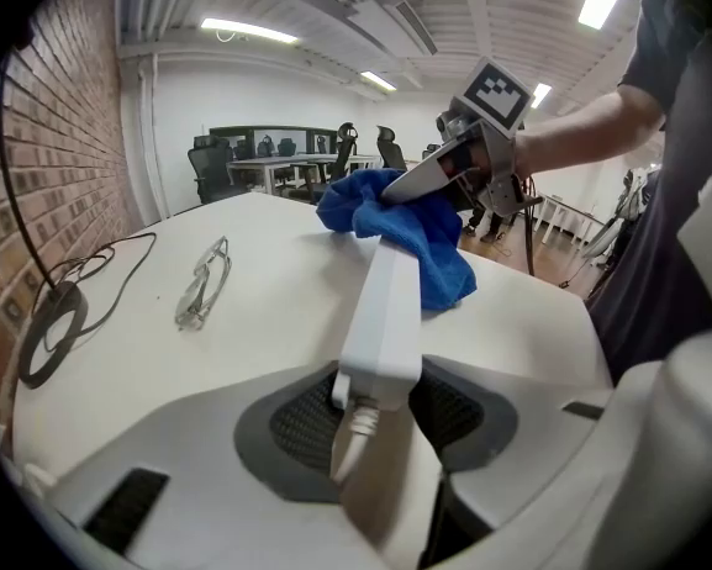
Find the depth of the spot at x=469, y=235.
7.7 feet
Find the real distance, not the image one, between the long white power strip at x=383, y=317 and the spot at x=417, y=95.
19.1 feet
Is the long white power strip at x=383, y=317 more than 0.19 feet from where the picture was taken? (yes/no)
yes
